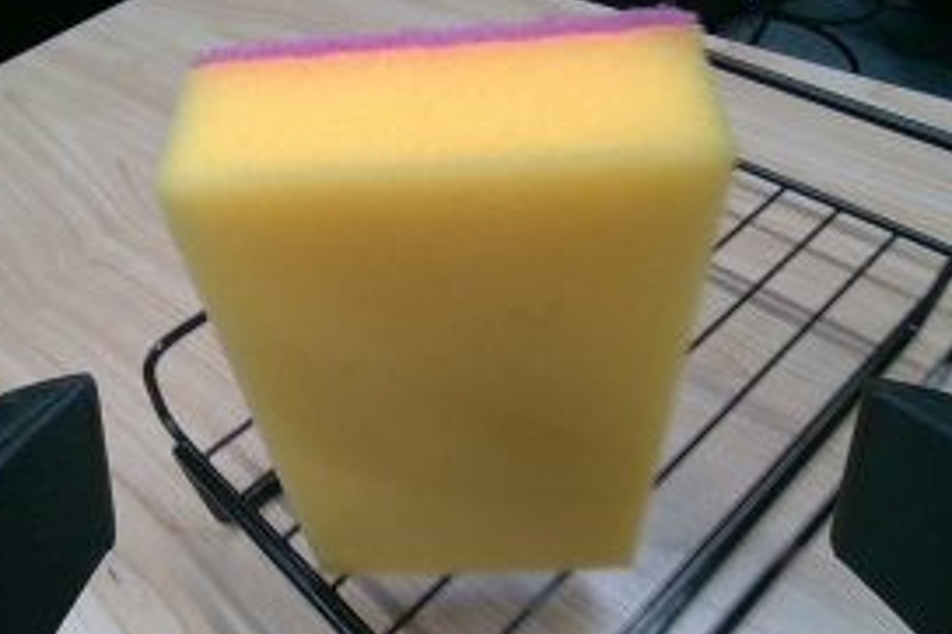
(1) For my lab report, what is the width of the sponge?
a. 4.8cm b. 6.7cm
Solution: b
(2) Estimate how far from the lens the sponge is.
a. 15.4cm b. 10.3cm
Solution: b
